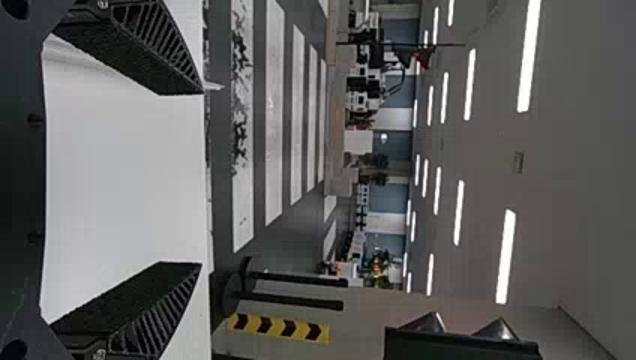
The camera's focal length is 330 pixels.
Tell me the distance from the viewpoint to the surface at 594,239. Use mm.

around 2388 millimeters

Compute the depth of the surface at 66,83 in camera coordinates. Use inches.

around 14.1 inches

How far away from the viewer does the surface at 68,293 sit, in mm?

around 374 millimeters

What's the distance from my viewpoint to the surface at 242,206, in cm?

around 269.4 centimeters

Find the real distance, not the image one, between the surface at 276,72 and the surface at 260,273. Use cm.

around 200.2 centimeters

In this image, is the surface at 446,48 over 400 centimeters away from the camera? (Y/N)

Y

